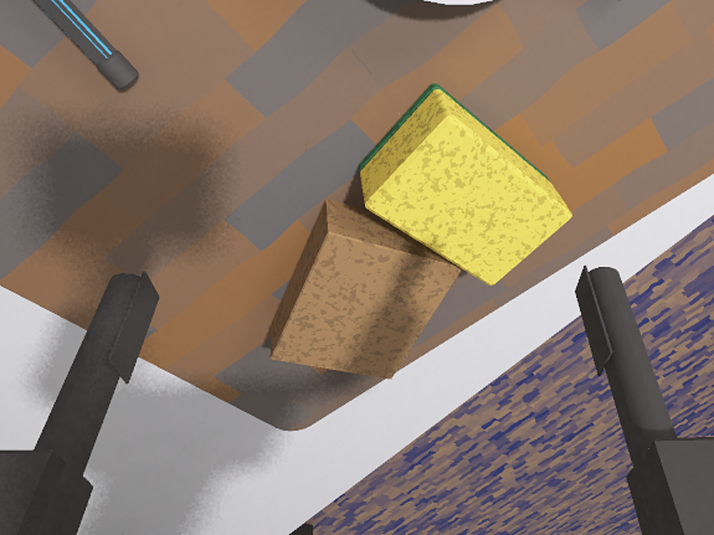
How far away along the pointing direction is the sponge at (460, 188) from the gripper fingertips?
3.6 inches
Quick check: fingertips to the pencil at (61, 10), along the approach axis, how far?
4.3 inches
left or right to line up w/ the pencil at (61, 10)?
left
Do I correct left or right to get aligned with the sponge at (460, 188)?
right
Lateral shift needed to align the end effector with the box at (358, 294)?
left by 0.6 inches
